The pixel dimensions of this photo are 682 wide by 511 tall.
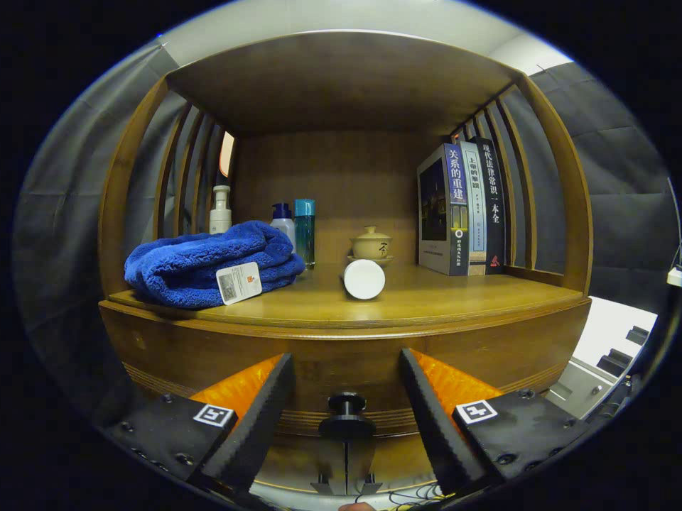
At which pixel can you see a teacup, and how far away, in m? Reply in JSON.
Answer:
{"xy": [371, 245], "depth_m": 0.421}

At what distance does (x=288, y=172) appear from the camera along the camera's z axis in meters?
0.51

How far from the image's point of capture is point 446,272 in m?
0.34

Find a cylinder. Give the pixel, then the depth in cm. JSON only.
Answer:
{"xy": [364, 279], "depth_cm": 20.6}

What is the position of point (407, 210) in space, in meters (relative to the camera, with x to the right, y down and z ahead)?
(0.153, -0.121, 0.516)

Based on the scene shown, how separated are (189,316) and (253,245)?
101 millimetres

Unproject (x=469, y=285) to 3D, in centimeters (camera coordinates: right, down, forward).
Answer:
(16.1, 4.2, 25.8)

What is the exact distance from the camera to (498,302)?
0.18 meters

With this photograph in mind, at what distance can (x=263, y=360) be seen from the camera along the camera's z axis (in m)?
0.14

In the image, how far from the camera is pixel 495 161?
309 mm

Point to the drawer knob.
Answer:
(347, 414)

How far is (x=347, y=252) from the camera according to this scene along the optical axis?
52.4 centimetres

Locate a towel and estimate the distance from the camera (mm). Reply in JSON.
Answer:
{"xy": [210, 262], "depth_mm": 174}

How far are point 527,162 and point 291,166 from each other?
19.34 inches

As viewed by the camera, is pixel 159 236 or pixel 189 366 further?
pixel 159 236

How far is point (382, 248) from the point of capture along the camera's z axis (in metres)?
0.43

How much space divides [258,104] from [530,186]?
514mm

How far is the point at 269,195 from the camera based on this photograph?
51.7 centimetres

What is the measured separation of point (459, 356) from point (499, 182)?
33.9 cm

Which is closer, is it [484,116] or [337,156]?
[484,116]

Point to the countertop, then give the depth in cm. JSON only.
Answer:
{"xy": [455, 301], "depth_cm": 19.2}
